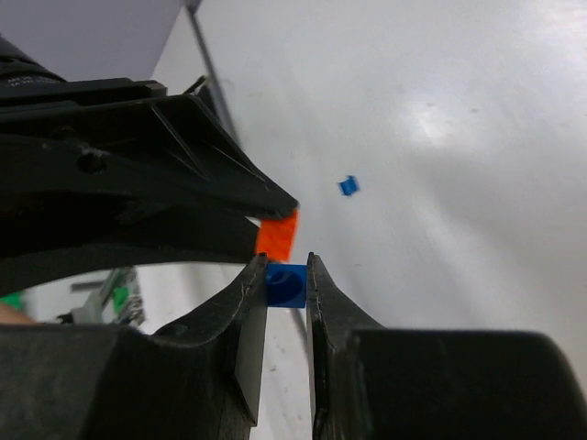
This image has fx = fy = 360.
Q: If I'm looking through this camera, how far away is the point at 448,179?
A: Maybe 301 mm.
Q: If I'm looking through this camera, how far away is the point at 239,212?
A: Maybe 146 mm.
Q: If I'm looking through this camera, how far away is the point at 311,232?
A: Maybe 426 mm.
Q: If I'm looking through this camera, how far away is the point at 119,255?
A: Maybe 155 mm.
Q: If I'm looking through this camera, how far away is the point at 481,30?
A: Maybe 280 mm.
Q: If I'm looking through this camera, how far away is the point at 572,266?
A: Maybe 237 mm.
